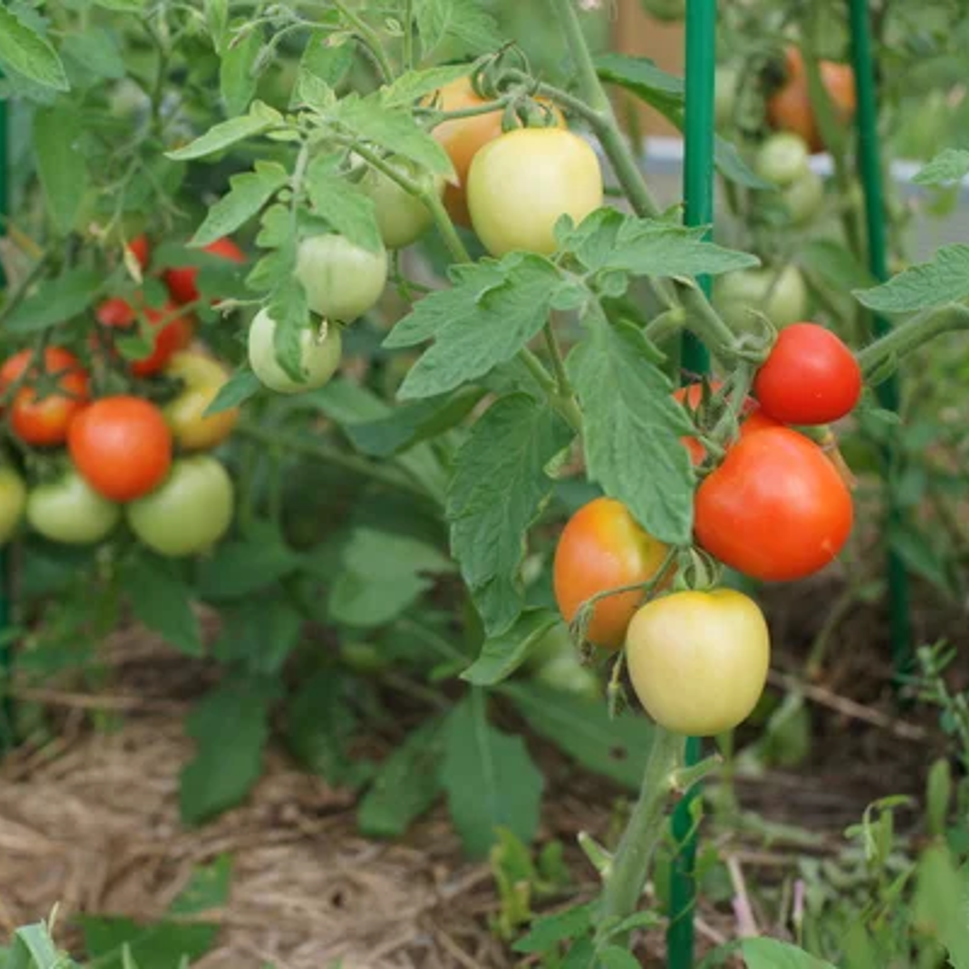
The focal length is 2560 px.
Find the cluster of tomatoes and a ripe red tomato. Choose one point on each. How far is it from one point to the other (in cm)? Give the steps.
Cluster of tomatoes: at (735, 526), depth: about 103.8 cm
Ripe red tomato: at (773, 507), depth: about 102.7 cm
Difference in the image plane: about 1.6 cm
Depth difference = 103.8 - 102.7 = 1.1 cm
Total distance = sqrt(difference in the image plane^2 + depth difference^2) = sqrt(1.6^2 + 1.1^2) = 1.9 cm
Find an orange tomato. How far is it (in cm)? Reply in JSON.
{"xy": [604, 568], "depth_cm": 106.6}
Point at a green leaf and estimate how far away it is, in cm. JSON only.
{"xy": [502, 500], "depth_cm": 105.0}
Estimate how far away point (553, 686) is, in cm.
151.6
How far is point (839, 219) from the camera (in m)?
1.627
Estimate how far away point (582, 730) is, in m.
1.478
